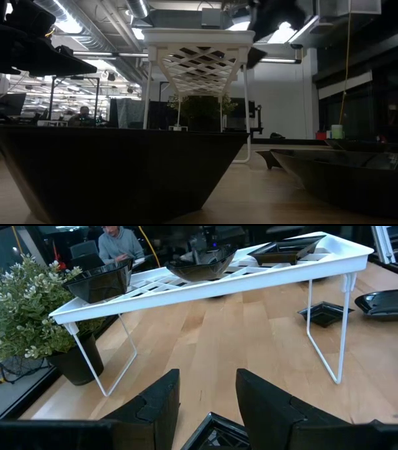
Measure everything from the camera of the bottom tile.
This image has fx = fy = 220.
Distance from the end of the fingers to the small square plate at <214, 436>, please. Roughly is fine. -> 6 inches.
